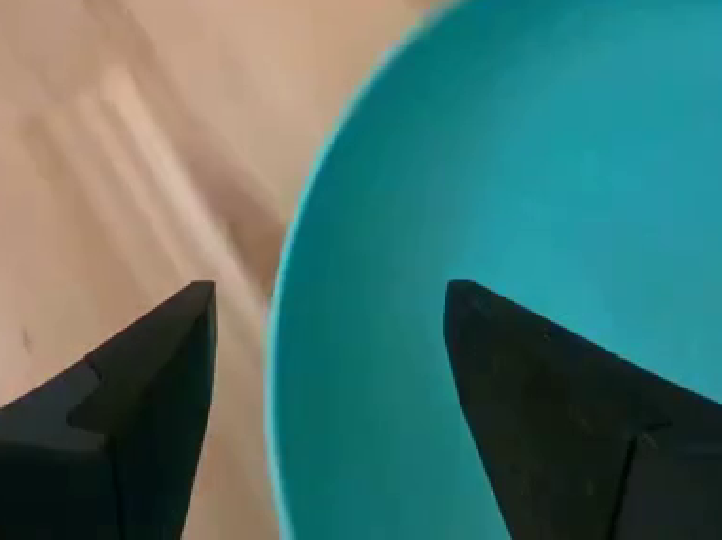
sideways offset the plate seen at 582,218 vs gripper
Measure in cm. right by 8.1
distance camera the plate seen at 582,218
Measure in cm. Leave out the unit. 18.6
